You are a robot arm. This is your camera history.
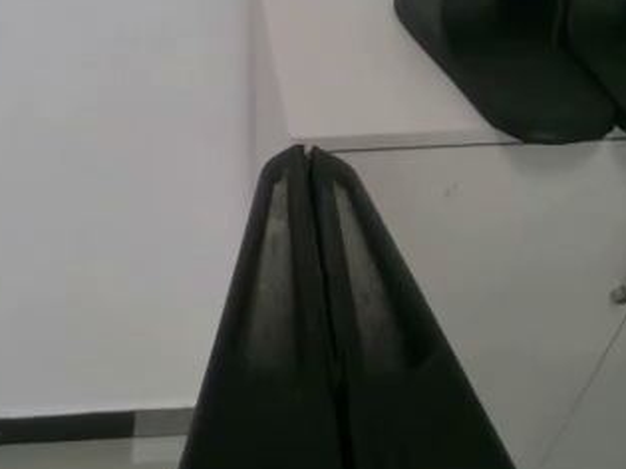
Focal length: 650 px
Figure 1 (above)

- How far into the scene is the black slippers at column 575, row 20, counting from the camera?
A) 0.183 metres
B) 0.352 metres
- B
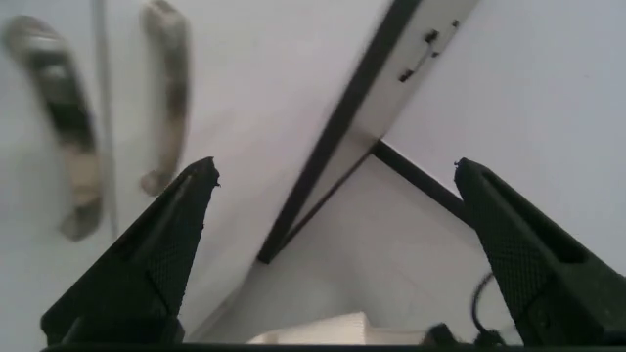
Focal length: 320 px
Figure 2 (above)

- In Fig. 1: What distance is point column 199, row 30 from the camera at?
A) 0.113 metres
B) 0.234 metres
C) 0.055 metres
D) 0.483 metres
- D
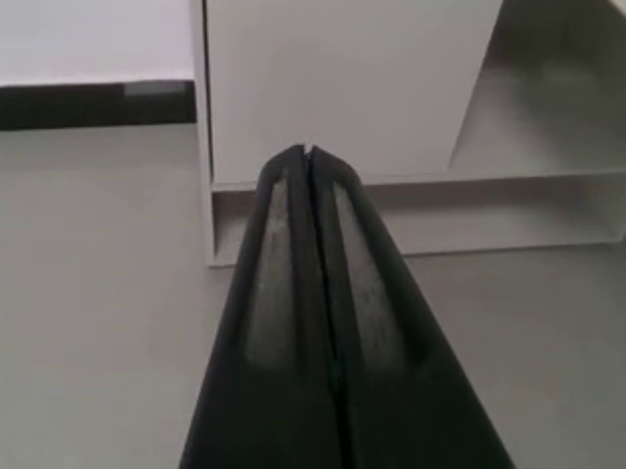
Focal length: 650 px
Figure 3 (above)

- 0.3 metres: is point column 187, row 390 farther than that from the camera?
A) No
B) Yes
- B
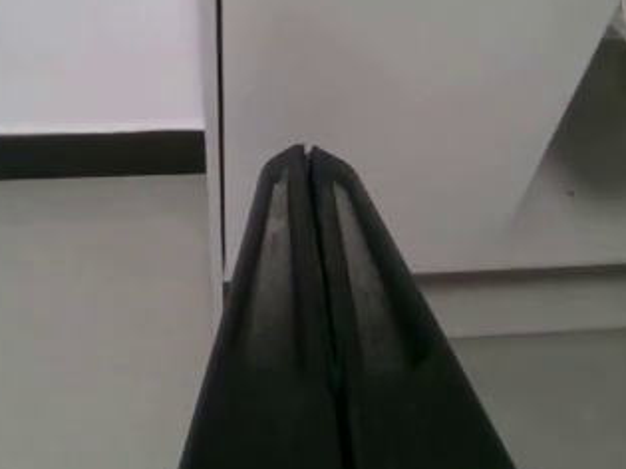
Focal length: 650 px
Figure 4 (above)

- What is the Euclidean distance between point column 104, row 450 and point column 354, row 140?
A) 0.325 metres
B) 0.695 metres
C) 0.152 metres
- A
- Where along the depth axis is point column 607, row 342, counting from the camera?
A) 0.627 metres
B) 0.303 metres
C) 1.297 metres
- A
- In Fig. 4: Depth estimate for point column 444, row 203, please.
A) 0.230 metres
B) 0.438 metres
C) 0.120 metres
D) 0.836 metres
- B
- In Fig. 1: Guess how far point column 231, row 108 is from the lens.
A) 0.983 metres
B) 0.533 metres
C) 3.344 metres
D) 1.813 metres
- B
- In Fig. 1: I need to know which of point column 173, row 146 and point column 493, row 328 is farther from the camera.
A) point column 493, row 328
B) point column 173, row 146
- B
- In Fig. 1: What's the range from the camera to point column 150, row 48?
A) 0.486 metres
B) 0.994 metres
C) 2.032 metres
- A
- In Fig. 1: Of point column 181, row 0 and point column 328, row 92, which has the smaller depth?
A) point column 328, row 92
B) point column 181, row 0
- A
